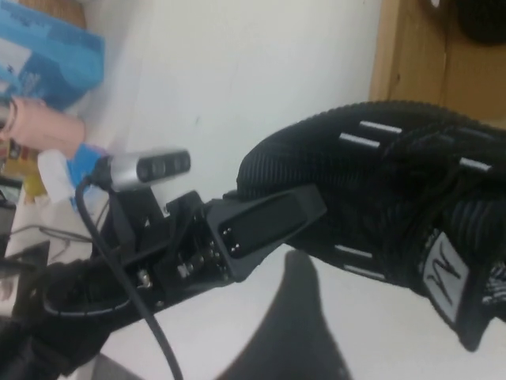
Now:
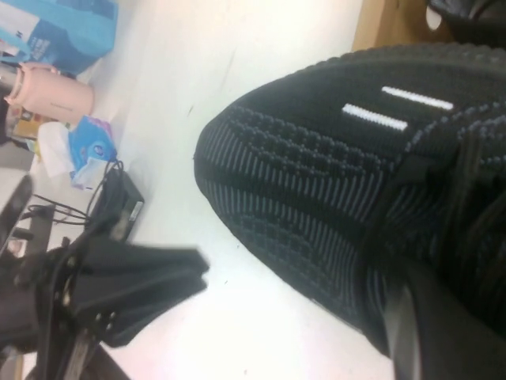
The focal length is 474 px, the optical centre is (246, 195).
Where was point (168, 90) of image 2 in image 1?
[170, 107]
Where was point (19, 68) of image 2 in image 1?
[11, 102]
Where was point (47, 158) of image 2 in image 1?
[50, 186]
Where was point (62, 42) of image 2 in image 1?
[52, 76]
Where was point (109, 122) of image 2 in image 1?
[105, 148]
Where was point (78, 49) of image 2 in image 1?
[68, 83]
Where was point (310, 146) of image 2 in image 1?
moved
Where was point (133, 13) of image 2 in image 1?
[123, 45]
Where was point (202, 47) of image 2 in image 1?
[203, 63]
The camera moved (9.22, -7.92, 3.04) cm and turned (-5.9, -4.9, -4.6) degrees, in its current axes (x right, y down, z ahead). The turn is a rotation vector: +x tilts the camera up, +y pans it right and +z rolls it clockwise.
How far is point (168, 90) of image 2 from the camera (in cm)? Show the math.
In image 1: (170, 107)
Lens distortion: small
Corrected for the turn = (170, 107) rotated by (5.9, 4.9, 4.6) degrees = (219, 52)
Shift in x = 219 - 168 = 51 px
Pixels from centre = 219 - 246 = -27 px
Depth = (focal length * move right - pixels from centre * move ahead) / shift = (474 * 9.22 - (-27) * 3.04) / 51 = (4370.28 - (-82.08)) / 51 = 4452.36 / 51 = 87.3 cm
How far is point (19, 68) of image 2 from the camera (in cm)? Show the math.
In image 1: (11, 102)
Lens distortion: small
Corrected for the turn = (11, 102) rotated by (5.9, 4.9, 4.6) degrees = (64, 38)
Shift in x = 64 - 19 = 45 px
Pixels from centre = 64 - 246 = -182 px
Depth = (focal length * move right - pixels from centre * move ahead) / shift = (474 * 9.22 - (-182) * 3.04) / 45 = (4370.28 - (-553.28)) / 45 = 4923.56 / 45 = 109.4 cm
